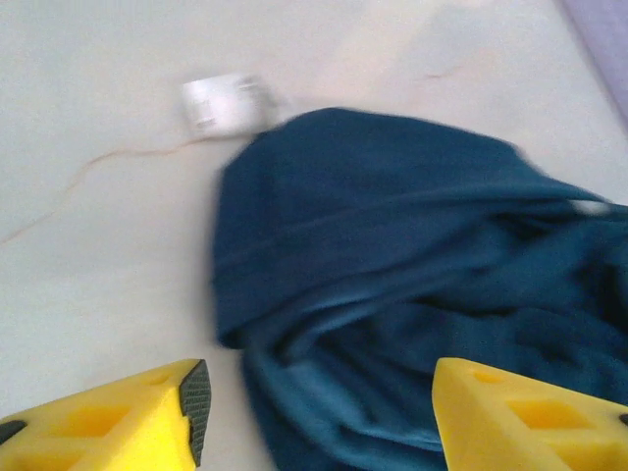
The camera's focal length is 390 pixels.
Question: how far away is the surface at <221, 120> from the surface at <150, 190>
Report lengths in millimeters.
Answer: 60mm.

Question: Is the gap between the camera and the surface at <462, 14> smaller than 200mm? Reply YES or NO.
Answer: NO.

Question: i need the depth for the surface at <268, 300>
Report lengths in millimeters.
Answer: 158mm.

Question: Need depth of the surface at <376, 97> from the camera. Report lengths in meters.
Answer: 0.280m.

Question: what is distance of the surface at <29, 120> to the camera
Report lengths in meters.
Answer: 0.181m.

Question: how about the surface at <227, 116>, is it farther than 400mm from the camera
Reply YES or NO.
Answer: NO.

